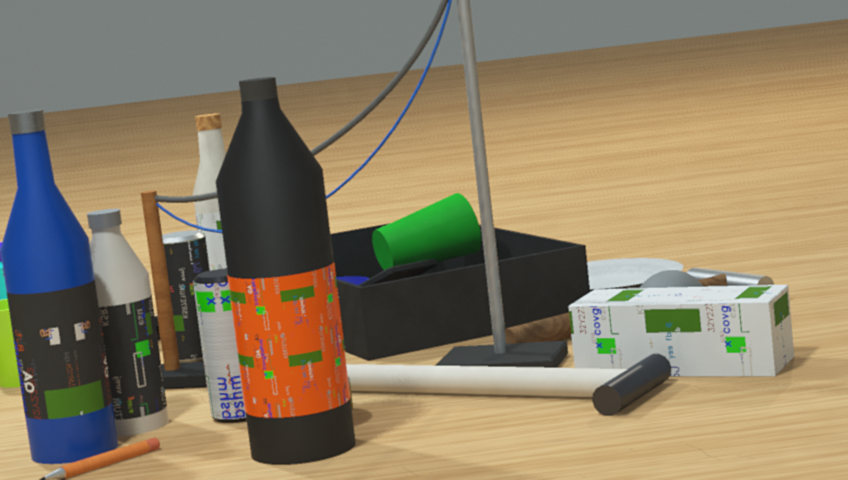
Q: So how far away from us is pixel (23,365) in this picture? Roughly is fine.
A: 159cm
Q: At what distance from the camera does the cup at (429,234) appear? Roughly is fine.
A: 209cm
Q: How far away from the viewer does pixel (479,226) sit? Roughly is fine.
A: 210cm
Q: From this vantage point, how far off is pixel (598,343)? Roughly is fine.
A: 168cm
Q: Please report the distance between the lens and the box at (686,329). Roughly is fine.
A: 164cm
